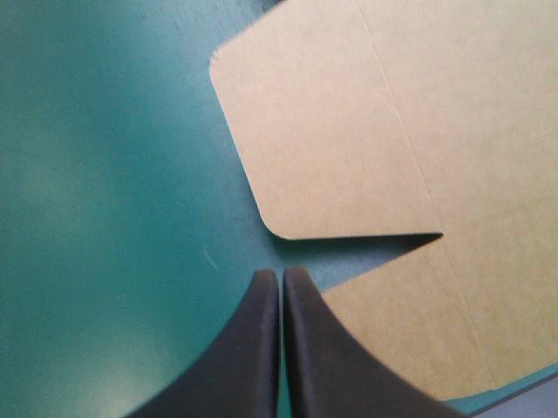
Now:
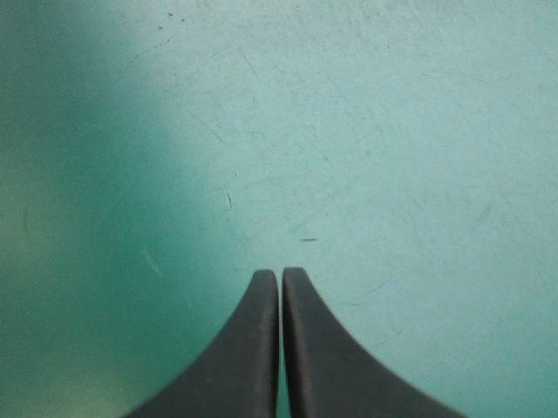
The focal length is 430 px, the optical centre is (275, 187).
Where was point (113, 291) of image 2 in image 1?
[184, 282]
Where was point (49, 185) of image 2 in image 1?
[129, 198]
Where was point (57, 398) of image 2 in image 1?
[147, 362]
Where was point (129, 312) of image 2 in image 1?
[196, 298]
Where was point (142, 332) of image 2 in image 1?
[207, 313]
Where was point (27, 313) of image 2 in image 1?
[120, 298]
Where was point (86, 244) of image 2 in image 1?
[161, 245]
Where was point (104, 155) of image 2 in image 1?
[170, 172]
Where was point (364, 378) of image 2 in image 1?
on the gripper
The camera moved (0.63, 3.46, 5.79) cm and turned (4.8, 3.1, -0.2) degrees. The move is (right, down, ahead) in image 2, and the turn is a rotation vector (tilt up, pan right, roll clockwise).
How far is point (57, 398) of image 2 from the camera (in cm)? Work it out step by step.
Same point in image 1: (147, 362)
Lens distortion: small
Without the rotation = (147, 362) rotated by (-4.8, -3.1, 0.2) degrees = (115, 409)
Shift in x = 115 - 57 = 58 px
Pixels from centre = 115 - 275 = -160 px
Depth = (focal length * move right - pixels from centre * move ahead) / shift = (430 * 0.63 - (-160) * 5.79) / 58 = (270.9 - (-926.4)) / 58 = 1197.3 / 58 = 20.6 cm
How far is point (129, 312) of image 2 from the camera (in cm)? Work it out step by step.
Same point in image 1: (196, 298)
Lens distortion: small
Without the rotation = (196, 298) rotated by (-4.8, -3.1, 0.2) degrees = (169, 339)
Shift in x = 169 - 129 = 40 px
Pixels from centre = 169 - 275 = -106 px
Depth = (focal length * move right - pixels from centre * move ahead) / shift = (430 * 0.63 - (-106) * 5.79) / 40 = (270.9 - (-613.74)) / 40 = 884.64 / 40 = 22.1 cm
